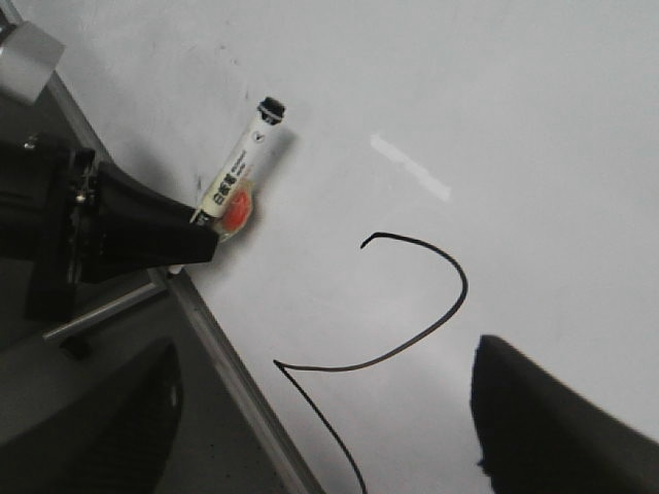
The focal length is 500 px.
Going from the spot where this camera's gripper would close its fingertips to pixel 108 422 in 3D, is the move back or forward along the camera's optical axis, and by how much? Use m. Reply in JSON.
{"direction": "back", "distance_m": 0.040}

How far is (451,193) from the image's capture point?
0.243m

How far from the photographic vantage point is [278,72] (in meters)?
0.328

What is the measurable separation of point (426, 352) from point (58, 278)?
174 mm

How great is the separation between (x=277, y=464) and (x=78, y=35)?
0.460 meters

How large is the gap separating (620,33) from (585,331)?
4.74 inches

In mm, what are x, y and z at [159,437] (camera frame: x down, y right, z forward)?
(39, -33, 97)

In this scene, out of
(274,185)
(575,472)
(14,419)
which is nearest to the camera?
(575,472)

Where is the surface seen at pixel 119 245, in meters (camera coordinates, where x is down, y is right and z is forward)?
(0.005, -0.113, 0.267)

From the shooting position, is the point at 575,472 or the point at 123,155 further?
the point at 123,155

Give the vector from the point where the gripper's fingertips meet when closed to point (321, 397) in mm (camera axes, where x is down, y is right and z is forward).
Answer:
(57, -7, 161)

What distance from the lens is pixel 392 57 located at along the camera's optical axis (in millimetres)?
274

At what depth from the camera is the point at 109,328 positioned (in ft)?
4.413

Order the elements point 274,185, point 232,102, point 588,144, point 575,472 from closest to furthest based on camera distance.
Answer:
1. point 575,472
2. point 588,144
3. point 274,185
4. point 232,102

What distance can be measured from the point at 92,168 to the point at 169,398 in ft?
0.686

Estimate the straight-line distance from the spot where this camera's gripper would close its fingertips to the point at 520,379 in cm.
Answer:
4.3

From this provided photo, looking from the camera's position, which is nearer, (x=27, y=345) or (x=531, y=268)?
(x=531, y=268)

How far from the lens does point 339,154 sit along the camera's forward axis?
0.951 ft

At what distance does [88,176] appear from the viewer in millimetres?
266

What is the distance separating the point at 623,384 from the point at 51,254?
24.4 centimetres

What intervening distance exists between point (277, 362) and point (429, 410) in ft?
0.333

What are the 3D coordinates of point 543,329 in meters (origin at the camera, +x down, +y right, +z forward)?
(0.039, 0.087, 0.211)

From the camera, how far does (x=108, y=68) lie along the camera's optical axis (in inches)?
18.43

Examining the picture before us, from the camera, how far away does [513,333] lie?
218 mm

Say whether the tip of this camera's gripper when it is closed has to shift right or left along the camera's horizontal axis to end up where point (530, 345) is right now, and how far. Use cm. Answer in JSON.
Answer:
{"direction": "right", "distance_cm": 8.2}

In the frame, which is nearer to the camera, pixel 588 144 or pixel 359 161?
pixel 588 144

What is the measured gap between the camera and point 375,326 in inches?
10.34
